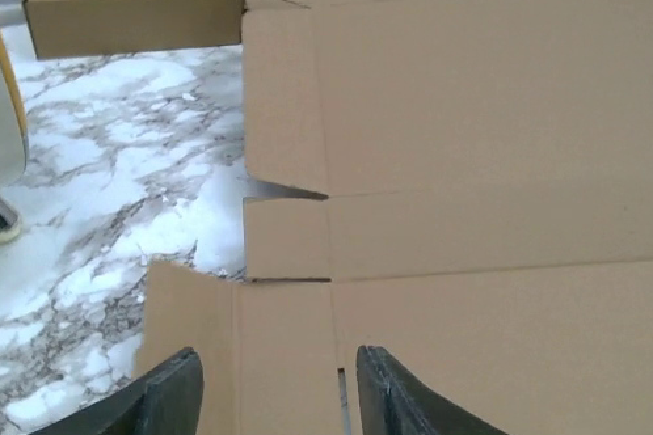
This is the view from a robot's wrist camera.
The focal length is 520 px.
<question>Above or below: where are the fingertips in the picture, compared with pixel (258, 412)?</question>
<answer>Above.</answer>
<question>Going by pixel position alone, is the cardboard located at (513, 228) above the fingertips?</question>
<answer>Yes.</answer>
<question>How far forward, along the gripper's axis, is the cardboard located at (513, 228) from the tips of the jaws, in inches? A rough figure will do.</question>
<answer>Roughly 8 inches.</answer>
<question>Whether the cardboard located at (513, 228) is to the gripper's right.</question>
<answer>yes</answer>
